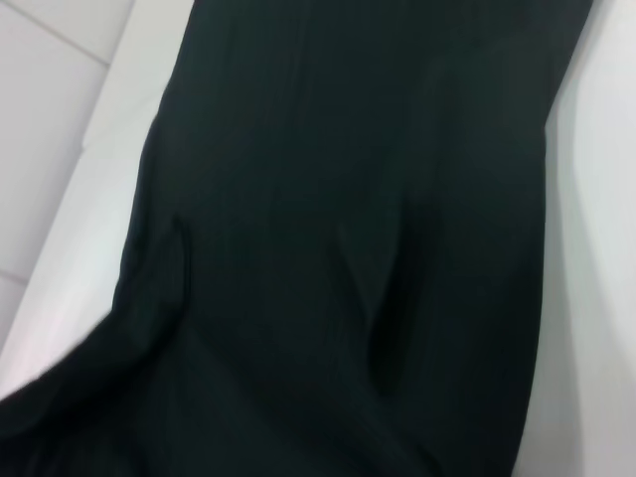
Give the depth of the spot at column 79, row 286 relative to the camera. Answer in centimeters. Its depth is about 72.2 cm.
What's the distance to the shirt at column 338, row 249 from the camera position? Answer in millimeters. 369 mm or so.
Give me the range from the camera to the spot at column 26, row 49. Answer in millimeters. Looks like 1010 mm.
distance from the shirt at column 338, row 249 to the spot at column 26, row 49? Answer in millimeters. roughly 877 mm
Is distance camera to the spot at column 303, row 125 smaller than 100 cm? Yes
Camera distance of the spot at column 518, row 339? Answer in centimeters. It's about 26.5 cm away.
